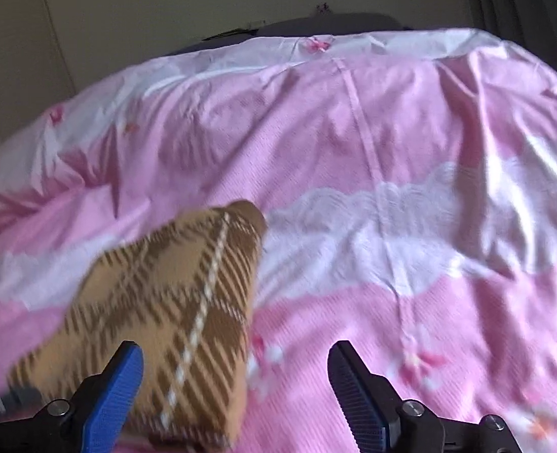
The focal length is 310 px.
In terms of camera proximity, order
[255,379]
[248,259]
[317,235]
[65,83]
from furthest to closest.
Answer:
[65,83] > [317,235] > [248,259] > [255,379]

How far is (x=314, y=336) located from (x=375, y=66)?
1.181 ft

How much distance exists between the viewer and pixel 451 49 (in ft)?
1.516

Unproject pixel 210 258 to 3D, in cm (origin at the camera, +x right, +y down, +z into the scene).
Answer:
(-5.3, 2.5, 23.8)

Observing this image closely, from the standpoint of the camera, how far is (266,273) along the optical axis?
0.307 metres

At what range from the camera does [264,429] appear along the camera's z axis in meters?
0.171

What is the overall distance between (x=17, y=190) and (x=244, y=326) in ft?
2.112

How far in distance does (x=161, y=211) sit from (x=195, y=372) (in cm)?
28.6

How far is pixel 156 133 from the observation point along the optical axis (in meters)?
0.441

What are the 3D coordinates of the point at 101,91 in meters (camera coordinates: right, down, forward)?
(-0.363, -0.301, 0.545)

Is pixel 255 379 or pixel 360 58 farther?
pixel 360 58

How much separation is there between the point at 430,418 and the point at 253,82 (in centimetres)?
45.7

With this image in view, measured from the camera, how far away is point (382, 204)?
313mm

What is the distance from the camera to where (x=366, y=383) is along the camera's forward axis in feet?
0.271

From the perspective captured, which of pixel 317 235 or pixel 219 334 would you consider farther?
pixel 317 235

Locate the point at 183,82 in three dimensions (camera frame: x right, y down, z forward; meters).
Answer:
(-0.145, -0.237, 0.454)

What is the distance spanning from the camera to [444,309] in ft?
0.743

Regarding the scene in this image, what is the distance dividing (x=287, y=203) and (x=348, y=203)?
6.8 cm

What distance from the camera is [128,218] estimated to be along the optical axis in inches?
16.71

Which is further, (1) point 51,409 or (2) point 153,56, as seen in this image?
(2) point 153,56

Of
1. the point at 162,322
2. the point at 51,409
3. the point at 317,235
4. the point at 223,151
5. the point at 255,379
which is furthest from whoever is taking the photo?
the point at 223,151

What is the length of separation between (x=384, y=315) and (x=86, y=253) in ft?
1.266

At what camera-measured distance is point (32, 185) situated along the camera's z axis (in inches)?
20.20
